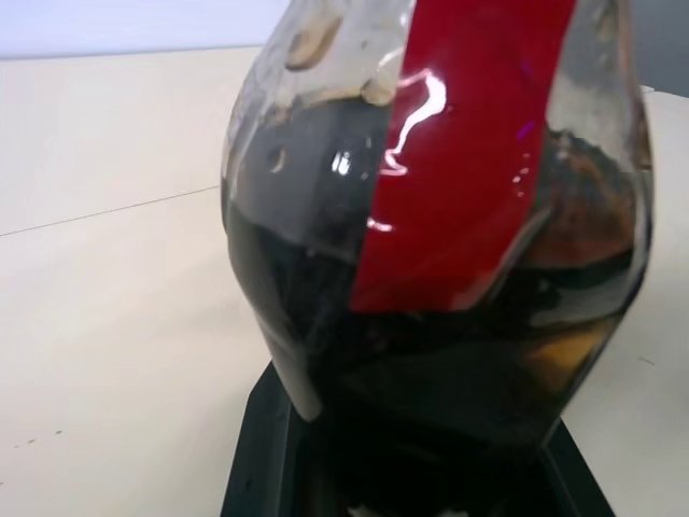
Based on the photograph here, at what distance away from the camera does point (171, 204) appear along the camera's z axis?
0.888ft

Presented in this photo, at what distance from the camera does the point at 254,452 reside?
2.42 inches

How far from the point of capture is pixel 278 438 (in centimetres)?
6.1

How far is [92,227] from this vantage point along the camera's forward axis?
0.25 m

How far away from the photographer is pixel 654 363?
180 mm

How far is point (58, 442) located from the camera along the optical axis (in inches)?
5.59

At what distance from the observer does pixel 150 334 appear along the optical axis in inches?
7.16

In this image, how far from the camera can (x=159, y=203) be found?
0.27 metres

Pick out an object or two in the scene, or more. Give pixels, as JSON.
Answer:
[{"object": "drink", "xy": [324, 279]}, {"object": "bottle", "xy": [431, 214]}, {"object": "red label", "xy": [462, 150]}]
